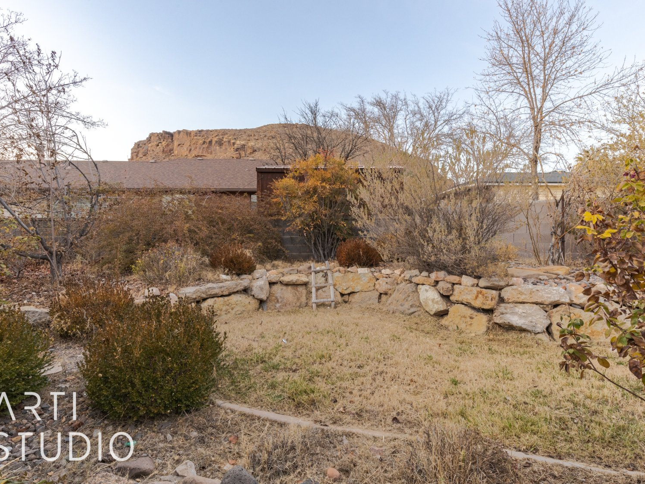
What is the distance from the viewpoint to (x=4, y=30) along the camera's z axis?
6716 millimetres

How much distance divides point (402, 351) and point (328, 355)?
910mm

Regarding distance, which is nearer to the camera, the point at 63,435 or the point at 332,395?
the point at 63,435

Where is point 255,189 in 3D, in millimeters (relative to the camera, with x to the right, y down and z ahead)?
(-2855, -2229, 16155)

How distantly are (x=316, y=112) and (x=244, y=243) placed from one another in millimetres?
11184

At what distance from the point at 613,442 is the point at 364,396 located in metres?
1.82

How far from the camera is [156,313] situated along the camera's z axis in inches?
145

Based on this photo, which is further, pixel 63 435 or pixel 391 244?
pixel 391 244

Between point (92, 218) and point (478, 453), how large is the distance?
27.7 ft

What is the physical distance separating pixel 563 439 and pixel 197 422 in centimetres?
267

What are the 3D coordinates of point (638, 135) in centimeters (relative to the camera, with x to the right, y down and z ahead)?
(530, -179, 635)

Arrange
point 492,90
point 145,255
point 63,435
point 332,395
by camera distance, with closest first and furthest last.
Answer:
point 63,435 → point 332,395 → point 145,255 → point 492,90

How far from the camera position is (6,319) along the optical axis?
11.3 ft

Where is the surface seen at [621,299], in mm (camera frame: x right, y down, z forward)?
(1331, 254, 1687)

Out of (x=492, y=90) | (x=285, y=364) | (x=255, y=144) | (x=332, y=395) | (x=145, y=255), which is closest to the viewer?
(x=332, y=395)

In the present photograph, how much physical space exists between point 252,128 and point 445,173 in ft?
123

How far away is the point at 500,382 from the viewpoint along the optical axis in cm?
374

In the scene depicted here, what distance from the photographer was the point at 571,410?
314cm

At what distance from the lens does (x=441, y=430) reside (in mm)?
2336

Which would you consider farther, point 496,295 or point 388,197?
point 388,197

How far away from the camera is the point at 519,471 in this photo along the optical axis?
223 cm

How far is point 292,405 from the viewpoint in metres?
3.22

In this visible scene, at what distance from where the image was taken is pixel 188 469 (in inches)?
92.5
